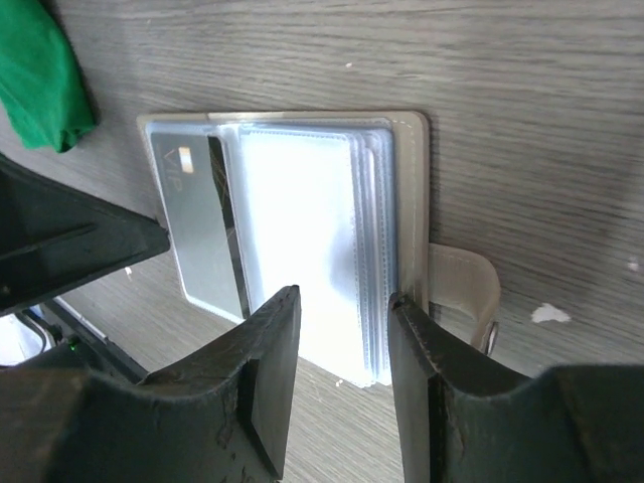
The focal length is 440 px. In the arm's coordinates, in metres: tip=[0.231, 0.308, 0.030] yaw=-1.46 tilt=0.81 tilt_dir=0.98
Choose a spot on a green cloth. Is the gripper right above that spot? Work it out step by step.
Green cloth: pixel (28, 67)
Going straight down, the gripper lands at: (352, 293)
Gap right in the image ≈ -0.231 m
Gap up in the image ≈ 0.076 m
Image right, in the arm's axes = (cos(yaw), sin(yaw)) = (cos(-1.46), sin(-1.46)) = (0.111, -0.994)
Image up, in the arm's axes = (-sin(yaw), cos(yaw)) = (0.994, 0.111)
Move = gap right * image right + gap up * image up = -0.231 * (0.111, -0.994) + 0.076 * (0.994, 0.111) = (0.050, 0.238) m
New position = tip + move = (0.231, 0.308) + (0.050, 0.238) = (0.281, 0.546) m
Length of the move = sqrt(0.050^2 + 0.238^2) = 0.243 m
Lined up (within 0.02 m)? 0.243 >= 0.02, so no
